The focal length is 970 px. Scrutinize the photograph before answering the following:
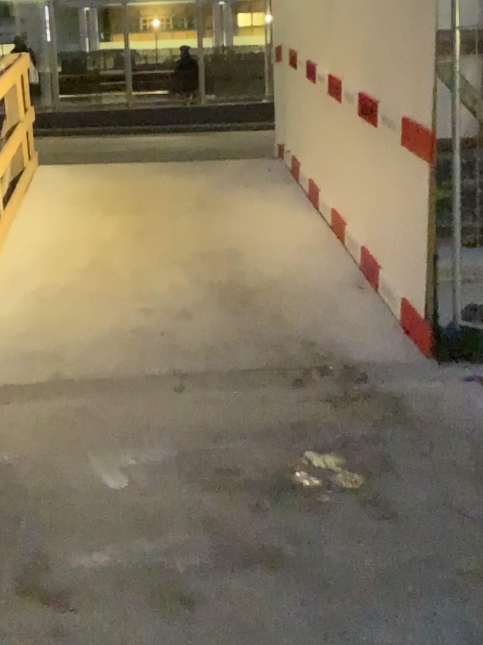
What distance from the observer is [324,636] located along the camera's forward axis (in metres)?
2.60

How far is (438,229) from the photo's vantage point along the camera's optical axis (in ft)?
16.0

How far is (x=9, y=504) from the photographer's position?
339 centimetres

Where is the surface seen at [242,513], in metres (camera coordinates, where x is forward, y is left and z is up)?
(3.31, 0.00, -0.64)

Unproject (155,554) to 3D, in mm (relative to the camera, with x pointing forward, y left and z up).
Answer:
(3050, 268, -718)

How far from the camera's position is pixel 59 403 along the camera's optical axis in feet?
14.2

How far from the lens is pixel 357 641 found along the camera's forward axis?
2582 millimetres

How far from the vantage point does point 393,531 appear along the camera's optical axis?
124 inches

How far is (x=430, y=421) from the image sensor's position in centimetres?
404

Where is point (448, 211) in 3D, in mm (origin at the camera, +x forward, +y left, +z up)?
(4827, -1026, 554)

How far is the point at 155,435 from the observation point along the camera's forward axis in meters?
3.97

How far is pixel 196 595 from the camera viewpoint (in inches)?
111
